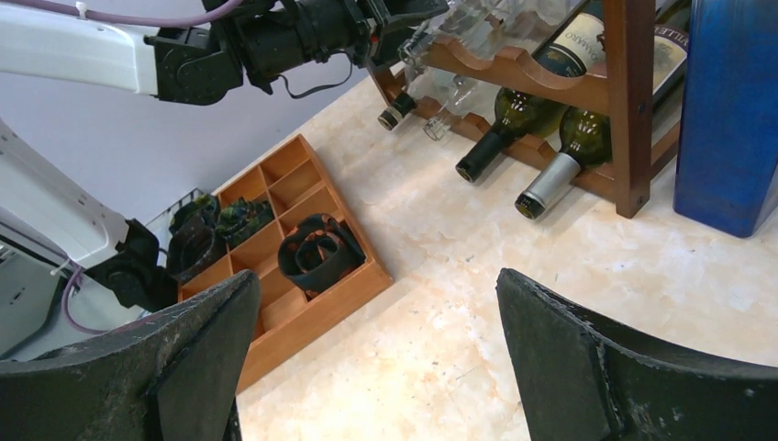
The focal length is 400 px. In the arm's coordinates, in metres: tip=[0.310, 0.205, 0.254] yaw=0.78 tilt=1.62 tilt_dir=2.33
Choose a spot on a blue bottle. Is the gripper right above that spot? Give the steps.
Blue bottle: pixel (727, 147)
Going straight down, the gripper lands at: (507, 440)
Gap right in the image ≈ 0.202 m
Gap up in the image ≈ 0.138 m
Image right, in the arm's axes = (cos(yaw), sin(yaw)) = (cos(0.78), sin(0.78)) = (0.711, 0.703)
Image up, in the arm's axes = (-sin(yaw), cos(yaw)) = (-0.703, 0.711)
Move = gap right × image right + gap up × image up = 0.202 × (0.711, 0.703) + 0.138 × (-0.703, 0.711) = (0.047, 0.240) m
New position = tip + move = (0.310, 0.205) + (0.047, 0.240) = (0.357, 0.445) m
Distance to move = √(0.047² + 0.240²) = 0.245 m
Lined up (within 0.02 m)? 0.245 ≥ 0.02, so no
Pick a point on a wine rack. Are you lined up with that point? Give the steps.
Wine rack: pixel (611, 91)
Going straight down, the gripper lands at: (507, 440)
Gap right in the image ≈ 0.142 m
Gap up in the image ≈ 0.178 m
Image right, in the arm's axes = (cos(yaw), sin(yaw)) = (cos(0.78), sin(0.78)) = (0.711, 0.703)
Image up, in the arm's axes = (-sin(yaw), cos(yaw)) = (-0.703, 0.711)
Move = gap right × image right + gap up × image up = 0.142 × (0.711, 0.703) + 0.178 × (-0.703, 0.711) = (-0.024, 0.226) m
New position = tip + move = (0.310, 0.205) + (-0.024, 0.226) = (0.286, 0.431) m
Distance to move = √((-0.024)² + 0.226²) = 0.227 m
Lined up (within 0.02 m)? 0.227 ≥ 0.02, so no
